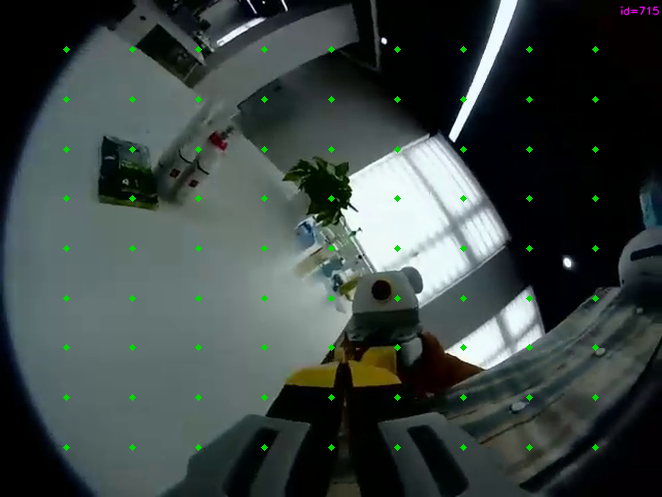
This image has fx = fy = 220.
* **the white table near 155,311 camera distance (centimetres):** 18
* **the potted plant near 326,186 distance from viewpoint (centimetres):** 103
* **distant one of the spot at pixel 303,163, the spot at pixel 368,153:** spot at pixel 368,153
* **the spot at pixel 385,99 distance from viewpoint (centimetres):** 238
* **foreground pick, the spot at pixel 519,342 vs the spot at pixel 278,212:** spot at pixel 278,212
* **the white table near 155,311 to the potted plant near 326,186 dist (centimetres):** 96
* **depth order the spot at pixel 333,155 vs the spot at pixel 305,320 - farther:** spot at pixel 333,155
